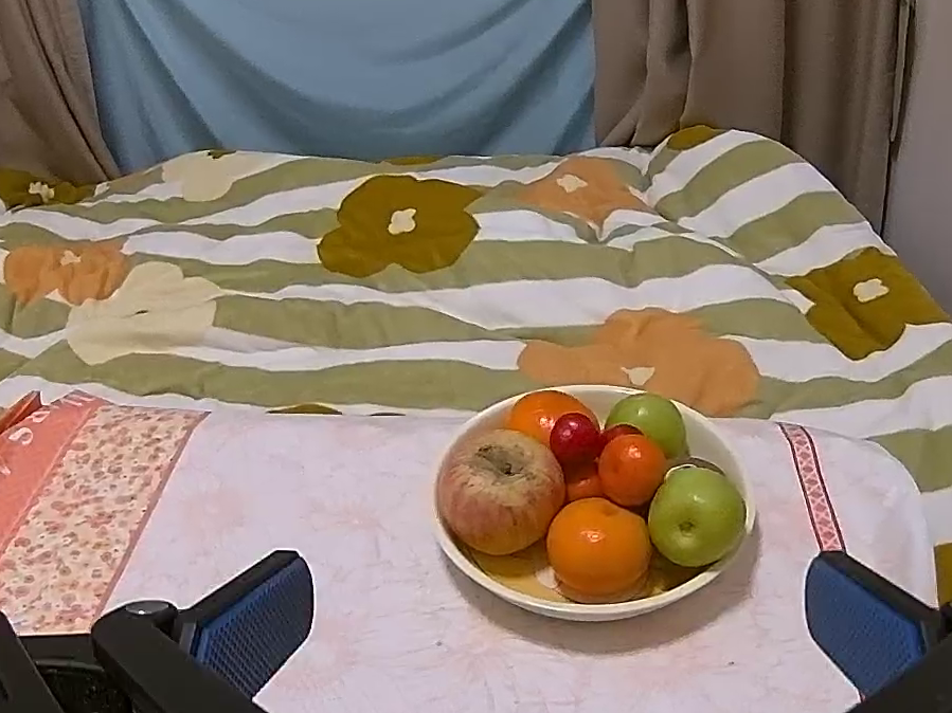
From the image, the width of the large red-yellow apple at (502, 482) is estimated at 2.7 inches.
